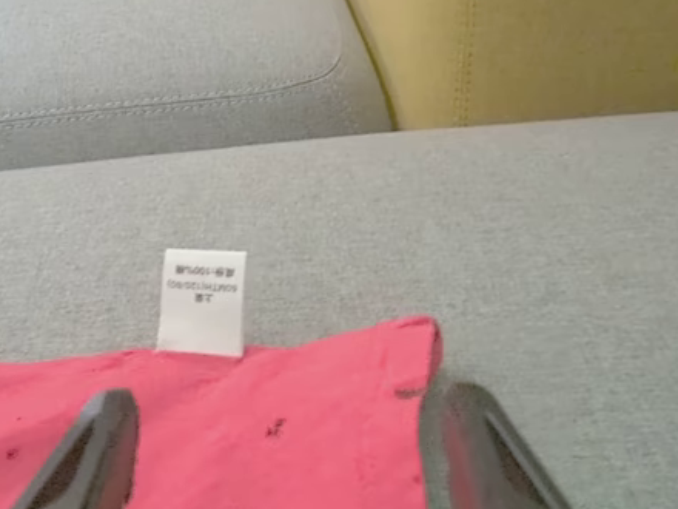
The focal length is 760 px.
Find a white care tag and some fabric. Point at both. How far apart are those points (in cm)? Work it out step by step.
White care tag: pixel (198, 270), depth ≈ 22.9 cm
Fabric: pixel (102, 16), depth ≈ 59.6 cm
Offset across the image ≈ 26.5 cm
Depth offset = 59.6 − 22.9 = 36.7 cm
Total distance = √(offset across the image² + depth offset²) = √(26.5² + 36.7²) = 45.3 cm
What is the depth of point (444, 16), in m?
0.489
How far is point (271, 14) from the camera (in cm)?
60.1
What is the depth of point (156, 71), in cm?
54.5
